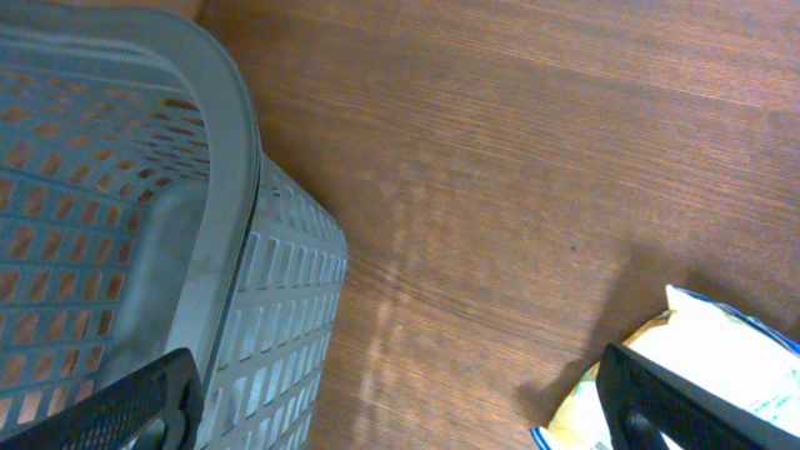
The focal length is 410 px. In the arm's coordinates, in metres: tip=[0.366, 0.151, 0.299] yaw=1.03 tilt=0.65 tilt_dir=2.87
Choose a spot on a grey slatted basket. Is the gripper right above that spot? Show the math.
Grey slatted basket: pixel (151, 208)
Going straight down, the gripper lands at: (463, 314)
Gap right in the image ~ -0.323 m
Gap up in the image ~ 0.106 m
Image right, in the arm's axes = (cos(yaw), sin(yaw)) = (cos(1.03), sin(1.03)) = (0.515, 0.857)
Image up, in the arm's axes = (-sin(yaw), cos(yaw)) = (-0.857, 0.515)
Move = gap right * image right + gap up * image up = -0.323 * (0.515, 0.857) + 0.106 * (-0.857, 0.515) = (-0.257, -0.222) m
Goal = tip + move = (0.366, 0.151) + (-0.257, -0.222) = (0.109, -0.071) m
Length of the move = sqrt((-0.257)**2 + (-0.222)**2) = 0.340 m
Lined up (within 0.02 m)? 0.340 >= 0.02, so no
